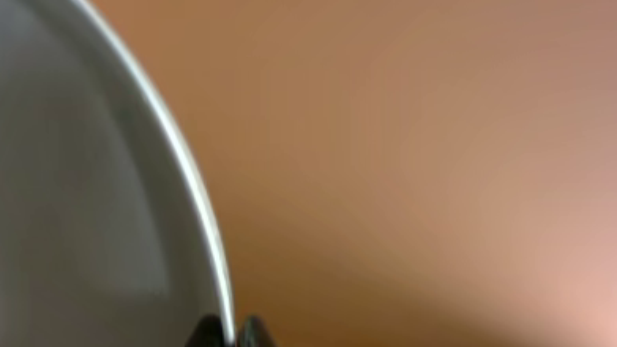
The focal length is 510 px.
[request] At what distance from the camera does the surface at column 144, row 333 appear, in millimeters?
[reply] Looks like 117 mm.
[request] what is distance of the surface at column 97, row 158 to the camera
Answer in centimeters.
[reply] 11.2 cm or so.
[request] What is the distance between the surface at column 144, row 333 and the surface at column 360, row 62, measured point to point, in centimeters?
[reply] About 29.9 cm.
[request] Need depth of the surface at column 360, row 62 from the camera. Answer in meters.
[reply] The depth is 0.381 m.
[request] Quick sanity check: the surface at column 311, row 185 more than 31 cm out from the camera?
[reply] Yes
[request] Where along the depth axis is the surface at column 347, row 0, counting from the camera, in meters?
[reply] 0.358 m or so.
